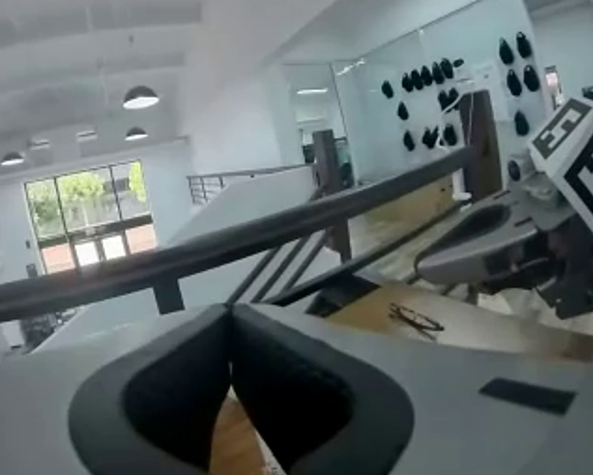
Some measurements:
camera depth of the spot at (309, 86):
3.75m
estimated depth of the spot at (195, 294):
2.13m
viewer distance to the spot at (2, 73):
2.49m
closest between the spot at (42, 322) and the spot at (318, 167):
the spot at (318, 167)
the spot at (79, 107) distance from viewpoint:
4.16m
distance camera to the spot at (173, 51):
4.22m
